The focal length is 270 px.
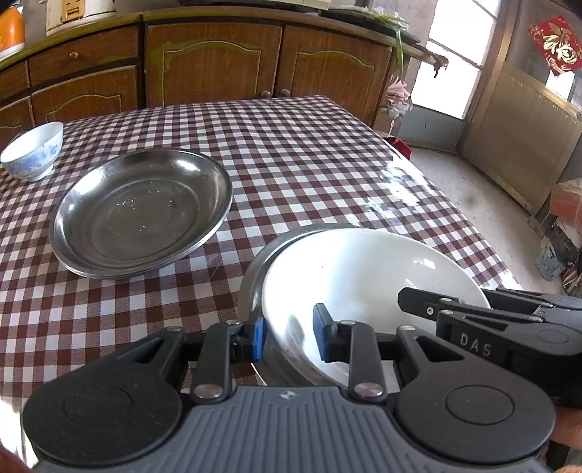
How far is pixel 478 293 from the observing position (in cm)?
15.4

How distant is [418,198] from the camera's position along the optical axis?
0.387m

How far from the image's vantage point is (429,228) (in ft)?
1.113

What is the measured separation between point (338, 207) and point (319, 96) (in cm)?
51.0

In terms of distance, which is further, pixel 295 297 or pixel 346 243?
pixel 346 243

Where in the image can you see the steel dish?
(251, 291)

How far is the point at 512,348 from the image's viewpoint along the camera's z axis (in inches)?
3.08

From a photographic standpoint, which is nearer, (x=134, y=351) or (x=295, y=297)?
(x=134, y=351)

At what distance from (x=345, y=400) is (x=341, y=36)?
2.871 ft

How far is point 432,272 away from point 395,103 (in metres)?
1.084

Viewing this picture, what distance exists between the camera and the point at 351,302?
0.622ft

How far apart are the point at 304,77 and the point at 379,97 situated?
0.943 ft

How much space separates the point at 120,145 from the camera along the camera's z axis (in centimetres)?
37.3

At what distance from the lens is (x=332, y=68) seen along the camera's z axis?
0.690 metres

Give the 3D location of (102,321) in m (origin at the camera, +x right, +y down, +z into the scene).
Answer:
(-0.162, 0.063, 0.188)

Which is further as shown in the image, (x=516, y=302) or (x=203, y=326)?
(x=203, y=326)

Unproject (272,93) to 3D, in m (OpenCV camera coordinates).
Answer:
(-0.050, -0.456, 0.707)

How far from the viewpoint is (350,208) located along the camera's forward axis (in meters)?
0.340
